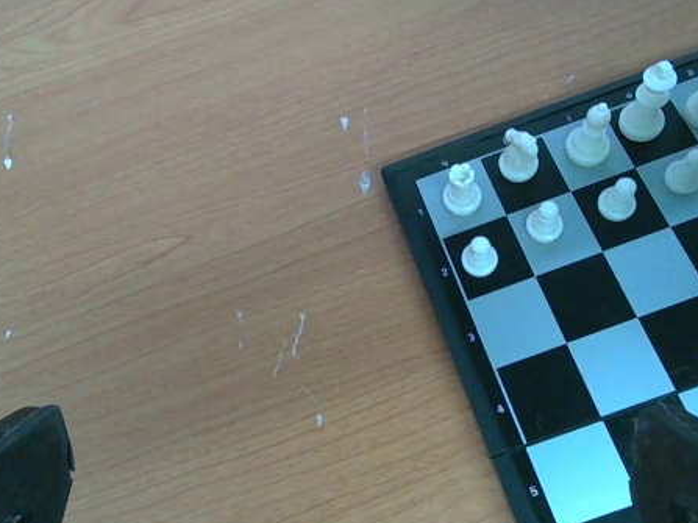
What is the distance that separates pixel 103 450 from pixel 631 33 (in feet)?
1.123

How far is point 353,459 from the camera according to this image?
10.79 inches

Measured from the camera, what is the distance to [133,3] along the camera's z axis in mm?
386

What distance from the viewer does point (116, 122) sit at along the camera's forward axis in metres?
0.357

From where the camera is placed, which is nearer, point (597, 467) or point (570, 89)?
point (597, 467)

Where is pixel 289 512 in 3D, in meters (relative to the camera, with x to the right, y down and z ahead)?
(-0.026, 0.109, 0.272)

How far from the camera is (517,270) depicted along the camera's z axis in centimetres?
27.2

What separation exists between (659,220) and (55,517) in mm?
258

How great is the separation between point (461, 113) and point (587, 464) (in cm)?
17.9

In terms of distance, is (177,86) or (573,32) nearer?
(573,32)

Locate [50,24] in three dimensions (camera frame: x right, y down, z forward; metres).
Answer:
(-0.198, -0.158, 0.393)

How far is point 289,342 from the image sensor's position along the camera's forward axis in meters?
0.296

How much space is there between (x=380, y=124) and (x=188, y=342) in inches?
5.95

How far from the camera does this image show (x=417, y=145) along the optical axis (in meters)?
0.318

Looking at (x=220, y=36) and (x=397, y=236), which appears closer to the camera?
(x=397, y=236)

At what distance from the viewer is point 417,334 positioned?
11.29 inches

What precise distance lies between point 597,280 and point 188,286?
19.6 cm

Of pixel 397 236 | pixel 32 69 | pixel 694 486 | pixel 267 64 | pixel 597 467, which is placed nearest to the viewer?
pixel 694 486

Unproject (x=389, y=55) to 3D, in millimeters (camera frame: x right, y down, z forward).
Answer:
(23, -117, 339)

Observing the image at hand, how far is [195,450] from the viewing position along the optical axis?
0.942 feet

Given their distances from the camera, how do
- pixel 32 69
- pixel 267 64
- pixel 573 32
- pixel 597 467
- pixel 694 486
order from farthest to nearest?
pixel 32 69
pixel 267 64
pixel 573 32
pixel 597 467
pixel 694 486

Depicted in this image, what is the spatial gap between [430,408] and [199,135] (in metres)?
0.196

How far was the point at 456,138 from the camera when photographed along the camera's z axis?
0.316 metres
